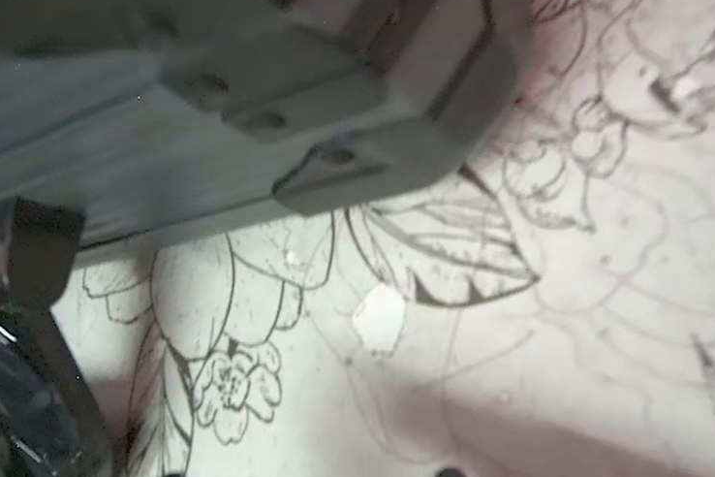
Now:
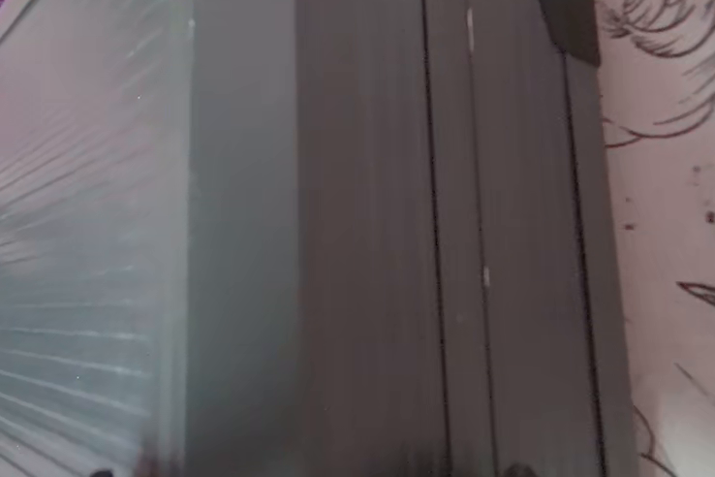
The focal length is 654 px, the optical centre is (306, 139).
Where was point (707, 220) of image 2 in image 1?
out of view
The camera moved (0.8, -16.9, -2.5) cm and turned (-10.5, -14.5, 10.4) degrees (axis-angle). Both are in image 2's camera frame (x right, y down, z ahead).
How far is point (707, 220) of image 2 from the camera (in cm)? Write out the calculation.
Match in image 1: out of view, so can't triangulate
Depth by eye ≈ 12.9 cm
